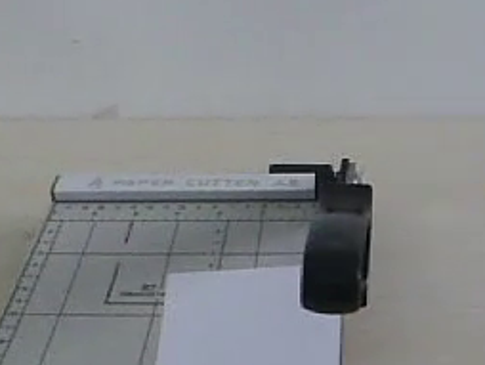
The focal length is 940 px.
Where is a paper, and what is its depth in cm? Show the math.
Pixel: (239, 331)
Opposite edges: (158, 349), (341, 336)
Size in the image = √((341 − 158)² + (349 − 336)²) = 183 px
Actual size ≈ 9.3 cm
Distance = focal length × actual size / size in the image = 940 × 9.3 / 183 = 47.8 cm
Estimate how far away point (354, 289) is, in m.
0.278
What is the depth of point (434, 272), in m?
0.567
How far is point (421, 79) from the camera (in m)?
0.692
